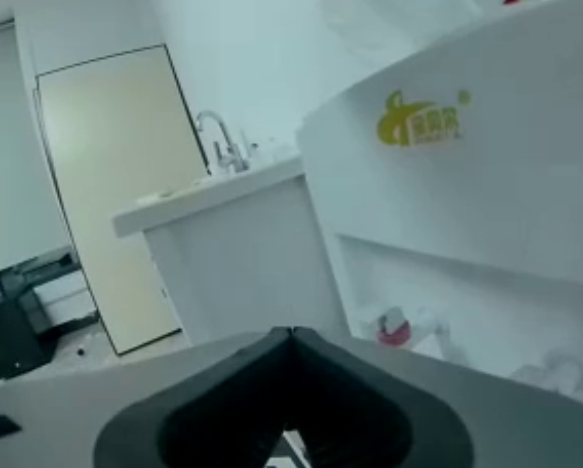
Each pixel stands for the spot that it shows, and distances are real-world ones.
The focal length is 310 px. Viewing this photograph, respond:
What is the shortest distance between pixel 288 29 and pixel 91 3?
2.31 meters

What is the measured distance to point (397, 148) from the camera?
0.16 meters

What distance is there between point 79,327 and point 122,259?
1.00 m

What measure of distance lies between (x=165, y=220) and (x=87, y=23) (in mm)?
2330

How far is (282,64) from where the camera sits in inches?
29.20

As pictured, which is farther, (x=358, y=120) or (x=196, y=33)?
(x=196, y=33)

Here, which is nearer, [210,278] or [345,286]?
[345,286]

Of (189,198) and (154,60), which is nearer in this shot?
(189,198)

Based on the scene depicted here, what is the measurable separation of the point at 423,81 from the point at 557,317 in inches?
5.36

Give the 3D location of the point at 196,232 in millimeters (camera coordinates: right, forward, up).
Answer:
(-209, 668, -1)

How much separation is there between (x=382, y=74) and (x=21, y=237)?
2758 mm

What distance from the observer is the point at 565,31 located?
0.07 meters

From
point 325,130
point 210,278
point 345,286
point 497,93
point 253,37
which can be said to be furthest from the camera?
point 253,37

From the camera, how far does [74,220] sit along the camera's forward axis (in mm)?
1574

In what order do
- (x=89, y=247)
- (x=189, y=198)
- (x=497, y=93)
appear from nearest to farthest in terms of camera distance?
(x=497, y=93)
(x=189, y=198)
(x=89, y=247)

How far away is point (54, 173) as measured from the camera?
152.4 cm

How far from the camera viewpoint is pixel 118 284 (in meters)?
1.67

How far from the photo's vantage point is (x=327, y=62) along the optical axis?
0.59 metres

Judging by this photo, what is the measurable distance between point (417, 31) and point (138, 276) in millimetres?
1846

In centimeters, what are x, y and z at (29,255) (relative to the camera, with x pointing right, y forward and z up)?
(-197.8, 197.8, -24.2)

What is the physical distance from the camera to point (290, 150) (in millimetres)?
785

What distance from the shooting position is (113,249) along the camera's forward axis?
65.30 inches

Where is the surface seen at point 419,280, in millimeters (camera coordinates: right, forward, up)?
(94, 222, -36)
